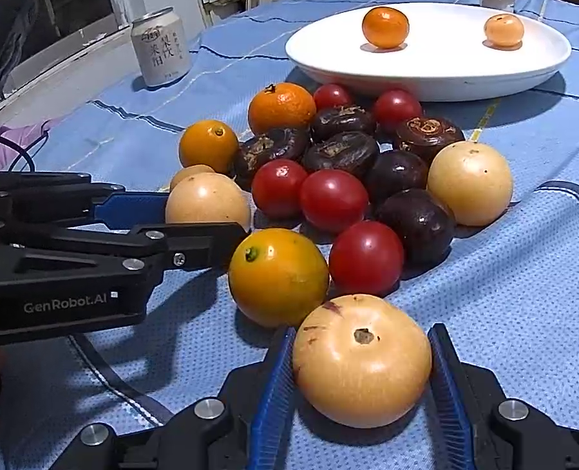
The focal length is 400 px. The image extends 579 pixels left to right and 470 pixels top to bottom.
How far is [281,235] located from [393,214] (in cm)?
4.6

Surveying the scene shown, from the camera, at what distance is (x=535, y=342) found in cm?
11.8

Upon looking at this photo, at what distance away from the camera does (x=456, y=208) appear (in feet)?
0.526

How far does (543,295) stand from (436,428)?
72 millimetres

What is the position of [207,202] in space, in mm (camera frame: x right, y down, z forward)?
(-37, -14, 176)

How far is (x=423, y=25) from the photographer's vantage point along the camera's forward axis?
0.386m

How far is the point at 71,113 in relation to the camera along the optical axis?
460mm

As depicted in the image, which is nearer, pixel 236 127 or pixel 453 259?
pixel 453 259

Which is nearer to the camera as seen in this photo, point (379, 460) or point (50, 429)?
point (379, 460)

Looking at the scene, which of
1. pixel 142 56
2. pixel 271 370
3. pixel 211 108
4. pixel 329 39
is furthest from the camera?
pixel 142 56

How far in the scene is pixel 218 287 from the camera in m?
0.175

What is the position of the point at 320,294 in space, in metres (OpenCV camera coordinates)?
(0.011, 0.021, 0.142)

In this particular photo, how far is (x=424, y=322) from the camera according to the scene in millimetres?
137

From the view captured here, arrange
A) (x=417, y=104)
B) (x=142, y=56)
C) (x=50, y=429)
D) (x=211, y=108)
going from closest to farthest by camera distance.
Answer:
(x=50, y=429) → (x=417, y=104) → (x=211, y=108) → (x=142, y=56)

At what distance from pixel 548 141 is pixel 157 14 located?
434 mm

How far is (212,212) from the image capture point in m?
0.176

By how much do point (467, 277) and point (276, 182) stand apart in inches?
3.86

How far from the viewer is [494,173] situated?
15.4 centimetres

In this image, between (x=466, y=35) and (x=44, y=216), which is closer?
(x=44, y=216)

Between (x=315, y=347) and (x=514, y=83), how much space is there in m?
0.222

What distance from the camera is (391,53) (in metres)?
0.346

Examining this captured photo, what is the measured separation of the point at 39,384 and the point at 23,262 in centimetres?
8.7

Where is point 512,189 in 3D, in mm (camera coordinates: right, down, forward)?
(98, -21, 156)
